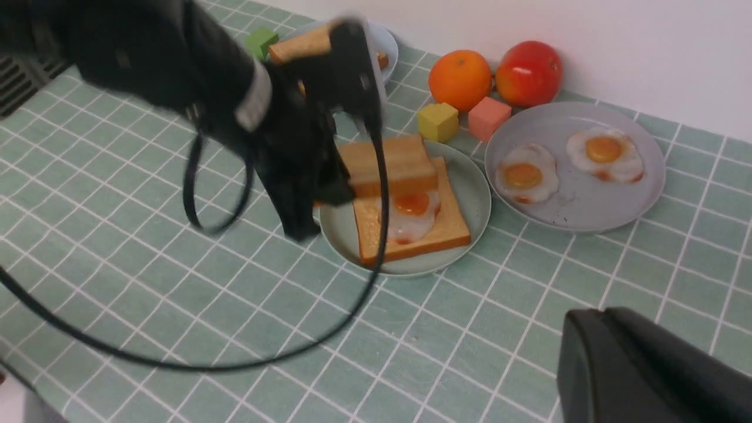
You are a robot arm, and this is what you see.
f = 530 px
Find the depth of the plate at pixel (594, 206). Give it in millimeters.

564mm.

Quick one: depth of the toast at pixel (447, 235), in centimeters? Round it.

54cm.

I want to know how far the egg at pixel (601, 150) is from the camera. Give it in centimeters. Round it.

60cm.

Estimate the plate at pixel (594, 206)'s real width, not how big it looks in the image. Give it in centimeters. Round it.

19cm.

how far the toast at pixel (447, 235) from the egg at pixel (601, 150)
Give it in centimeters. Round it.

21cm.

